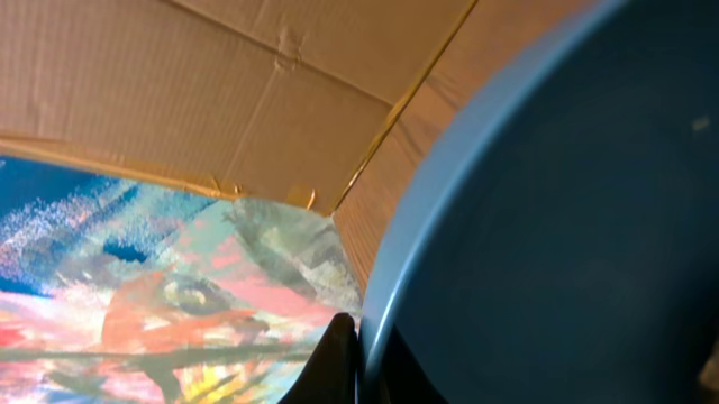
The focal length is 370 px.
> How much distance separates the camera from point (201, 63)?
Depth: 15.6 in.
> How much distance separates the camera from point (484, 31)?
Depth: 16.8 in.
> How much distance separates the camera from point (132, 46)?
Depth: 14.3 in.
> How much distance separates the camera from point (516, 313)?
Depth: 4.6 in.
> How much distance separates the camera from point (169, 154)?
Depth: 17.9 in.
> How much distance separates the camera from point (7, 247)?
Depth: 18.8 in.
